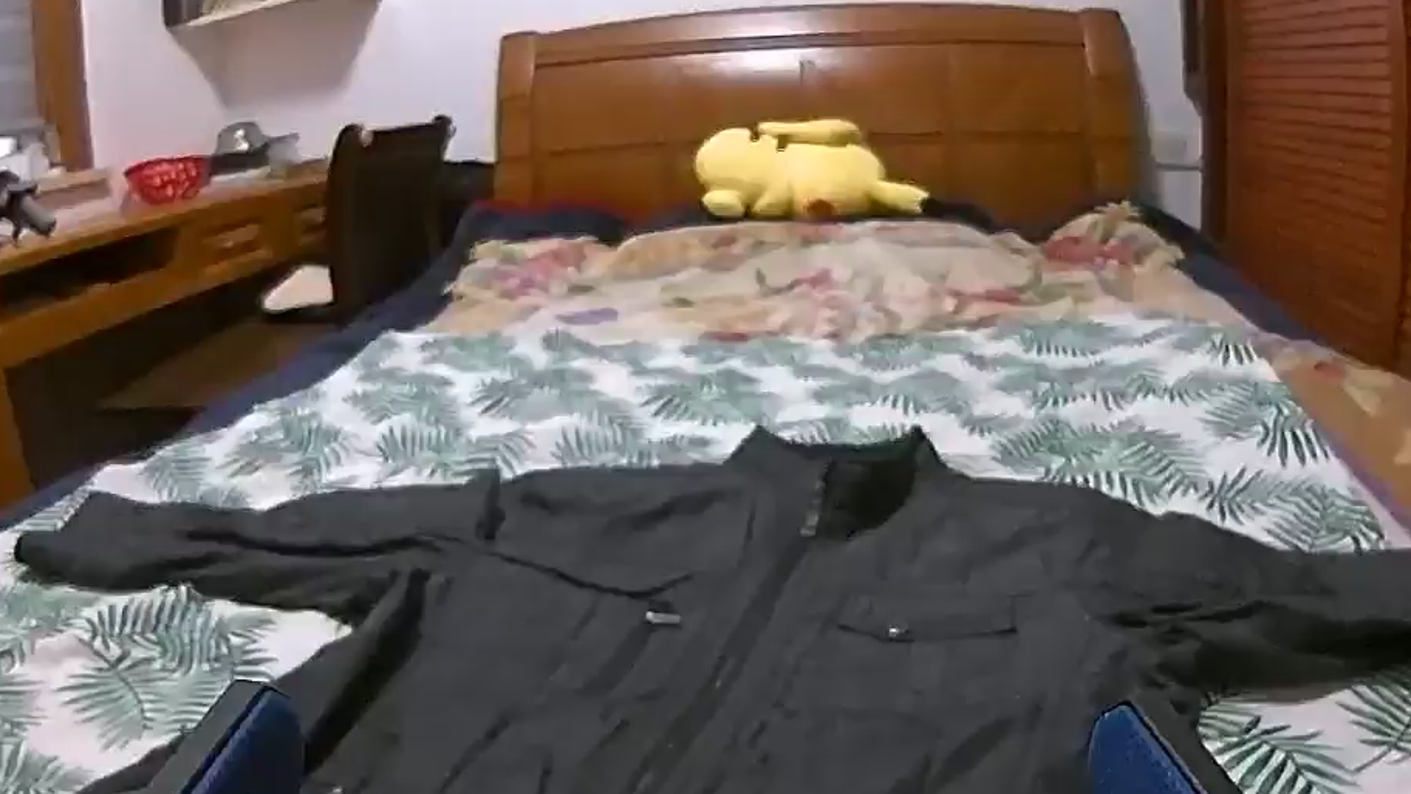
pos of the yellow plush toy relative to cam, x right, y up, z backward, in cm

(19.8, 51.0, -184.7)

